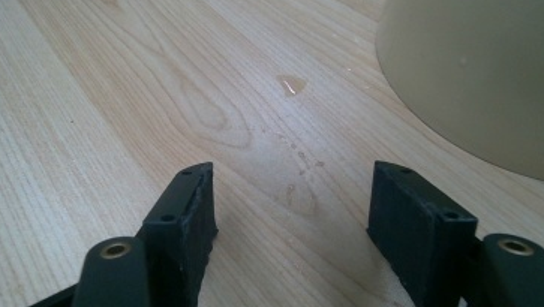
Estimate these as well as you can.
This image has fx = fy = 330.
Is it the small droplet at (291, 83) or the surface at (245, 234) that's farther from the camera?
the small droplet at (291, 83)
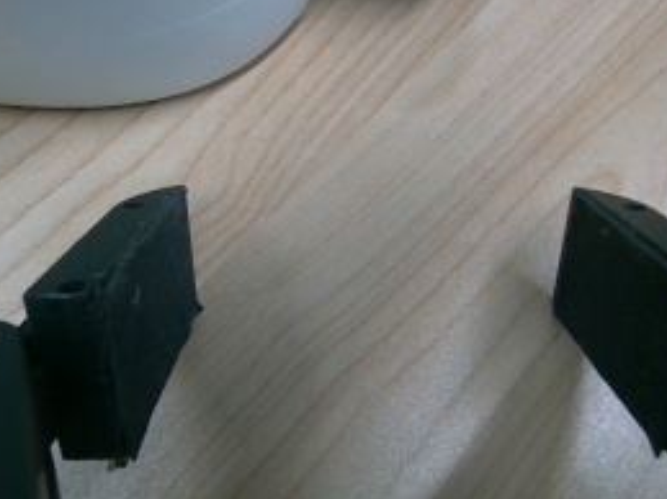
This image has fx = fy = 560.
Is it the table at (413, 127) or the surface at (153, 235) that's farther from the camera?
the table at (413, 127)
